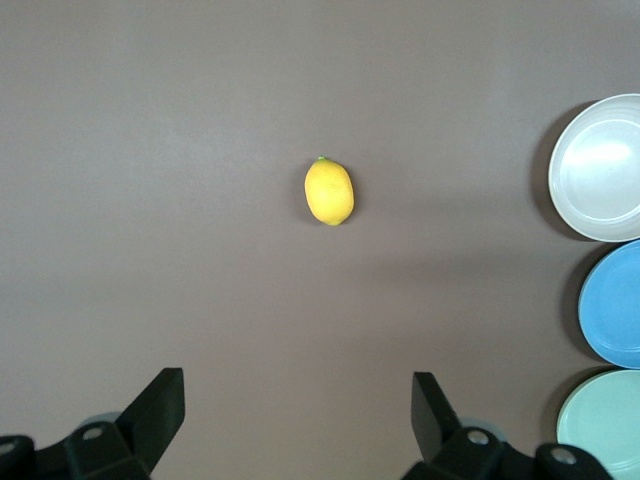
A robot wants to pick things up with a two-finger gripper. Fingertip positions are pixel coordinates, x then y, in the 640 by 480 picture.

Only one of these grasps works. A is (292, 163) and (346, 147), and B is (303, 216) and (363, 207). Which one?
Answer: B

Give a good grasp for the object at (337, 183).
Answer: [[299, 195], [359, 185]]

